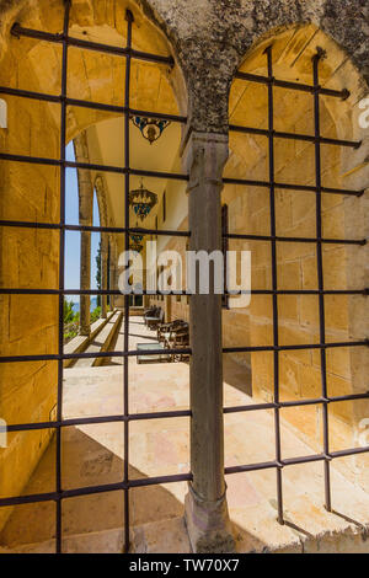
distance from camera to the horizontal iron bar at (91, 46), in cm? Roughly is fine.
about 103 centimetres
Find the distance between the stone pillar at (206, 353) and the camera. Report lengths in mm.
about 1015 millimetres
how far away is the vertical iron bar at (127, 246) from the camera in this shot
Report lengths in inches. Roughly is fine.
about 41 inches
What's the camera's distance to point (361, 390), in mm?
about 1191 millimetres
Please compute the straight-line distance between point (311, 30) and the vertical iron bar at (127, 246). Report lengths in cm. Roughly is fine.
about 101 centimetres
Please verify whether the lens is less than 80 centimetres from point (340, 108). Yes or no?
no
